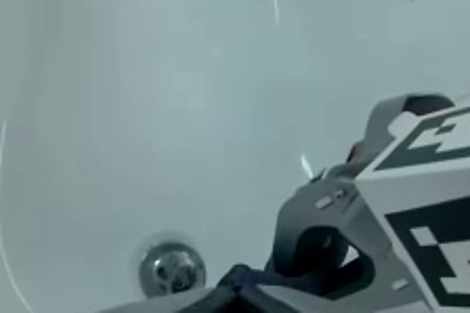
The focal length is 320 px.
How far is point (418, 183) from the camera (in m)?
0.10
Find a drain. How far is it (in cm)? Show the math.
Pixel: (171, 267)
Edges: (140, 273), (202, 261)
Size in the image = √((202 - 140)² + (273 - 261)²) = 63 px
Real size ≈ 6.4 cm
Distance = focal length · real size / size in the image = 320 · 6.4 / 63 = 32.5 cm
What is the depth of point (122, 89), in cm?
37.8
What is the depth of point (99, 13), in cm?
42.2
